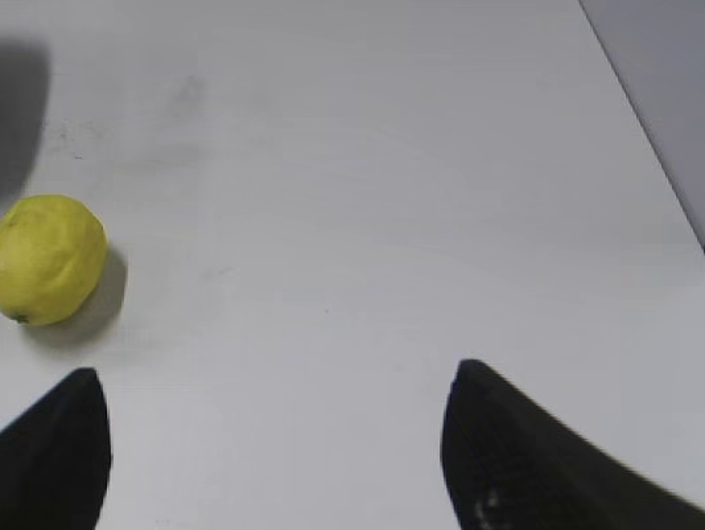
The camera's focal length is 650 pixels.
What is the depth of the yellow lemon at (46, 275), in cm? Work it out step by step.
Physical size ≈ 7.8 cm
Edge pixels: (46, 194), (46, 324)
Size in pixels = 324 - 194 = 130 px
Depth = focal length × physical size / size in pixels = 650 × 7.8 / 130 = 39.0 cm
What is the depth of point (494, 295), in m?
0.402
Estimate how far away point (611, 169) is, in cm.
44.8
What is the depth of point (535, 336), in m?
0.384
